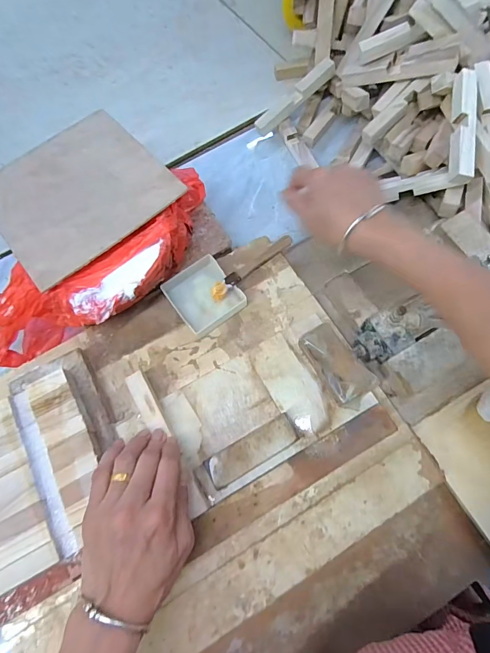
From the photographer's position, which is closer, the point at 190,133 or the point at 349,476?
the point at 349,476

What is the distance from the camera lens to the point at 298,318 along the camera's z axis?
41.2cm

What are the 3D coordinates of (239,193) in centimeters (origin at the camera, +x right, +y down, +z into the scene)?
(-0.8, -19.5, 53.3)

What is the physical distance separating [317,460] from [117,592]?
19.1 cm

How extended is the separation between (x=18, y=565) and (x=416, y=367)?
40.0 cm

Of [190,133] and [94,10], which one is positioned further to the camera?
[94,10]

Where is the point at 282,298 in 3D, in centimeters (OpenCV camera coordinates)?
(4.4, -3.2, 42.2)

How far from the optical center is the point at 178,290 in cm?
41.9

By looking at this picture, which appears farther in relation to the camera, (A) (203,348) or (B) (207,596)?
(A) (203,348)

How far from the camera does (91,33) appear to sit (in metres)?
0.654

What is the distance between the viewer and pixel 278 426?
35.4cm

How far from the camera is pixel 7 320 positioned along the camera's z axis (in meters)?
0.378

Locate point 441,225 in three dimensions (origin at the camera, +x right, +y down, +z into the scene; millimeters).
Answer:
(225, -116, 418)

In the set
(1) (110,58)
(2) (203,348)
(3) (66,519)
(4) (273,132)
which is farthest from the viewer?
(1) (110,58)

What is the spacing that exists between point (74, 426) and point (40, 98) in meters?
0.587

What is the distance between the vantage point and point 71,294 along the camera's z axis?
14.20 inches

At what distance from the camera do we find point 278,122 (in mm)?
539

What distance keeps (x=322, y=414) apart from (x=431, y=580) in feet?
0.599

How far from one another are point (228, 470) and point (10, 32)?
0.863 metres

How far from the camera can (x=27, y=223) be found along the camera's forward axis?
1.267 feet

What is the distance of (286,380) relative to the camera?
0.385 m

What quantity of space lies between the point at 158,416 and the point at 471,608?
374 millimetres

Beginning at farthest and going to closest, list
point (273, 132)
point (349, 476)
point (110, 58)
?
point (110, 58) > point (273, 132) > point (349, 476)
